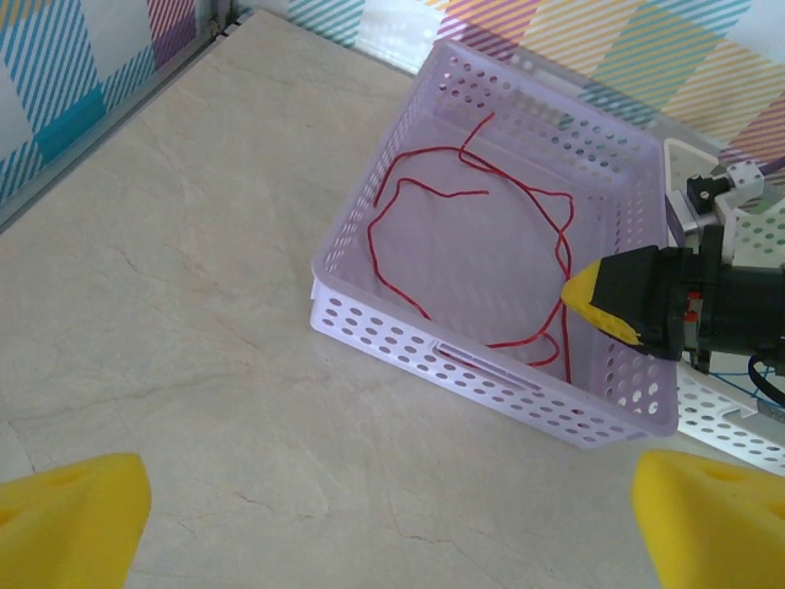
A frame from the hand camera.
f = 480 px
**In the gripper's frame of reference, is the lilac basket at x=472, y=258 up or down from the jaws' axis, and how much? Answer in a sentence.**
The up/down move of the end effector in its own frame that lines it up with the lilac basket at x=472, y=258 is 90 mm down.

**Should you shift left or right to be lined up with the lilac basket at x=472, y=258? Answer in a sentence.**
With respect to the fingers, the lilac basket at x=472, y=258 is located on the right.

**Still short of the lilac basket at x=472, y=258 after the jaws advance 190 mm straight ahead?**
Yep.

